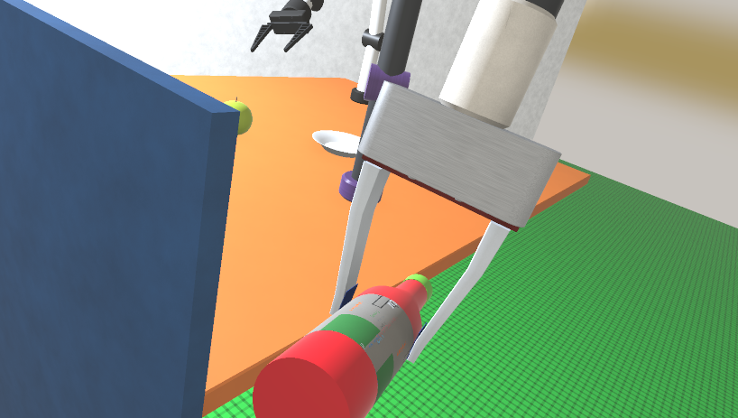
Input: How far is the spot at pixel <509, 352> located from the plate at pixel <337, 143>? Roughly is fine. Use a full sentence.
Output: Taking depth into account, the spot at pixel <509, 352> and the plate at pixel <337, 143> are 1.31 meters apart.
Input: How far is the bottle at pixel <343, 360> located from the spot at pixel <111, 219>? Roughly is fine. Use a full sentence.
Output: Taking depth into account, the bottle at pixel <343, 360> and the spot at pixel <111, 219> are 0.23 meters apart.
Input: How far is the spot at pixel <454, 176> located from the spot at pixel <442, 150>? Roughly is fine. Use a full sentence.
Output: Taking depth into account, the spot at pixel <454, 176> and the spot at pixel <442, 150> are 0.02 meters apart.
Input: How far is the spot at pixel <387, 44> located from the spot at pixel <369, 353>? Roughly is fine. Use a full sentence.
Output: Taking depth into account, the spot at pixel <387, 44> and the spot at pixel <369, 353> are 0.56 meters apart.
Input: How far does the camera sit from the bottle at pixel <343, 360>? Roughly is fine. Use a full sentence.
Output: As far as I can tell, the bottle at pixel <343, 360> is 0.27 meters from the camera.
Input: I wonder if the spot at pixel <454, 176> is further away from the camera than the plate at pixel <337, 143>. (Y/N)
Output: N
